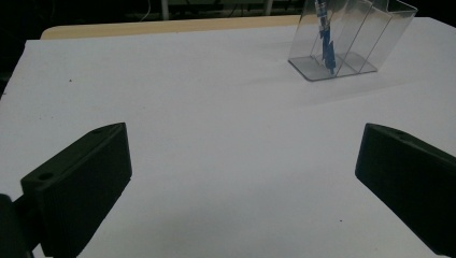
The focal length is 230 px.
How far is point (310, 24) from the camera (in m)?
0.288
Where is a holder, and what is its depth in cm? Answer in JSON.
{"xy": [351, 29], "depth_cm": 27.3}
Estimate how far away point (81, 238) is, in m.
0.061
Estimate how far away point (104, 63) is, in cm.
28.9
